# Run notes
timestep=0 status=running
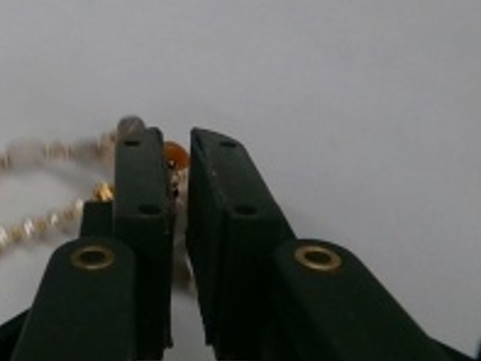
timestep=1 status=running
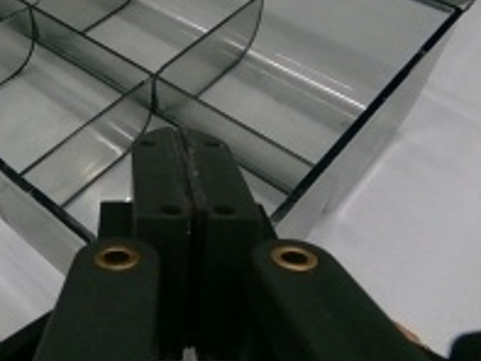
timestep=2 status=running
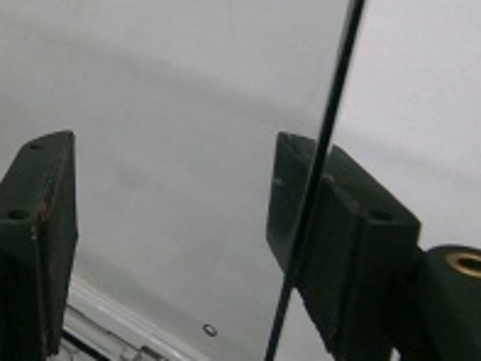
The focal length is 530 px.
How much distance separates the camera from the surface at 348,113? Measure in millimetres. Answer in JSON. {"value_mm": 220}
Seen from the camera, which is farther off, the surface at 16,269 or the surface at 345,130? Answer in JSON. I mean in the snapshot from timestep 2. {"value": "surface at 345,130"}
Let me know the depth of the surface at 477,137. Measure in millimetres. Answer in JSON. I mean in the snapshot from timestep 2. {"value_mm": 210}
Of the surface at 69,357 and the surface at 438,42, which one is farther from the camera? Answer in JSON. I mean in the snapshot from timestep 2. {"value": "surface at 438,42"}
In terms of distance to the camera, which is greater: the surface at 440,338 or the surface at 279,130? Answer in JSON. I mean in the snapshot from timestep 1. {"value": "surface at 279,130"}
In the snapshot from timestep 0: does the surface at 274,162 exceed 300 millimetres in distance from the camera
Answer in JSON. {"value": false}
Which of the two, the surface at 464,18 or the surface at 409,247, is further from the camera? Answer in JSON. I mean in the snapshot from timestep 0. {"value": "surface at 464,18"}
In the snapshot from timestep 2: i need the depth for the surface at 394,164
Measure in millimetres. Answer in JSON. {"value_mm": 206}
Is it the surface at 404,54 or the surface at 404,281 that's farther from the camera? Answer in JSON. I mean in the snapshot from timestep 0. {"value": "surface at 404,54"}
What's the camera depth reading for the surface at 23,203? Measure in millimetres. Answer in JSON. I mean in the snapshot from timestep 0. {"value_mm": 131}
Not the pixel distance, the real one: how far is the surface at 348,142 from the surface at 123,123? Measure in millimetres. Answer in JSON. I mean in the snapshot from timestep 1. {"value_mm": 86}
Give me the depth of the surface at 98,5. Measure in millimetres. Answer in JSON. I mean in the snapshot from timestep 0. {"value_mm": 166}
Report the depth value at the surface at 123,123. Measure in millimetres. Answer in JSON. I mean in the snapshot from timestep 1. {"value_mm": 169}
